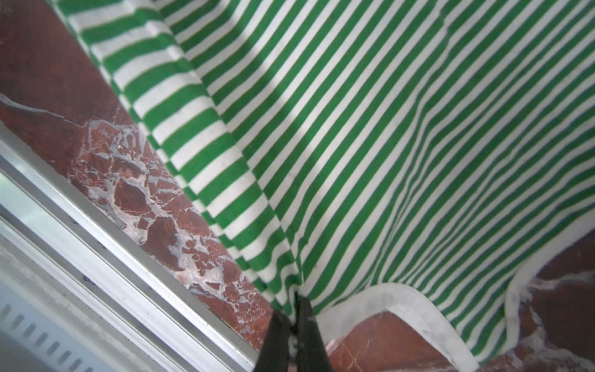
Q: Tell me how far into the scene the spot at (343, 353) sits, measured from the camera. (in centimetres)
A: 16.6
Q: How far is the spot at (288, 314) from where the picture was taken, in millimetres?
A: 84
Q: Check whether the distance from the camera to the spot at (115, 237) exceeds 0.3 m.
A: no
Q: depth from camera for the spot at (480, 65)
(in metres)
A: 0.120
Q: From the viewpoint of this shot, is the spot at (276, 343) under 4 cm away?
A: no
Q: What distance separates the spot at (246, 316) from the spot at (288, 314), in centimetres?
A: 9.5
